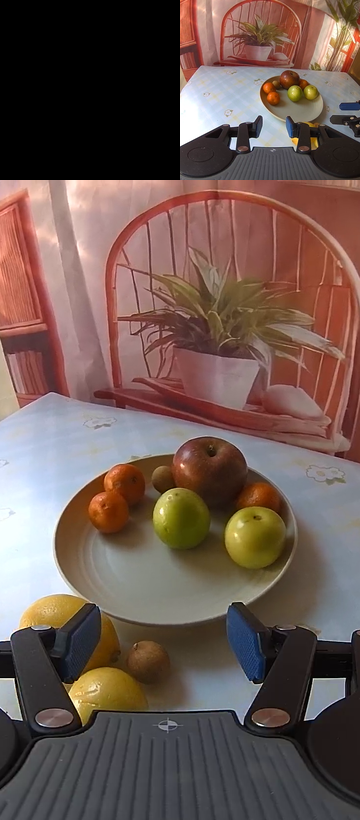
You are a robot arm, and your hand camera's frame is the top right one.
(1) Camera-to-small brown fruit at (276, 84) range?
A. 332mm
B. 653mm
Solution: A.
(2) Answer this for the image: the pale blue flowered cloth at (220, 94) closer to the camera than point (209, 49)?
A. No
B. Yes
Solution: B.
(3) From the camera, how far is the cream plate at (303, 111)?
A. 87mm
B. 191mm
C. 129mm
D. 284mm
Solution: D.
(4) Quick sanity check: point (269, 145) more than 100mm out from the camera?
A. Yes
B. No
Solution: A.
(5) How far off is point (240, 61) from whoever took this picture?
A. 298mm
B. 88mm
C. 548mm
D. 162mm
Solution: C.
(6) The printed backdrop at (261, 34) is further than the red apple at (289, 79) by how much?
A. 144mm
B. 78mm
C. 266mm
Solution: A.
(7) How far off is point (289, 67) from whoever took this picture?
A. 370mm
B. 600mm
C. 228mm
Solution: B.
